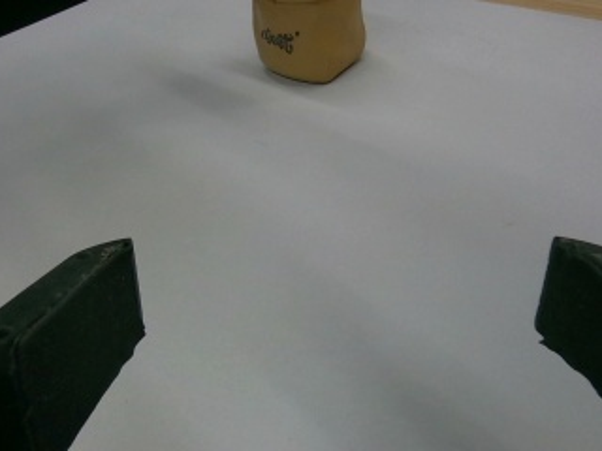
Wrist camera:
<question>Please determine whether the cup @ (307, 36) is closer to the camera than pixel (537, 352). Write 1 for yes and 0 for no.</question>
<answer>0</answer>
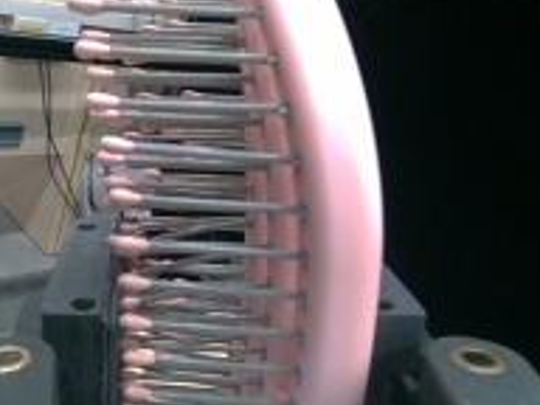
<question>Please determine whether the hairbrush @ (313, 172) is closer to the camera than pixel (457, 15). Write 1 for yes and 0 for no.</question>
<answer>1</answer>
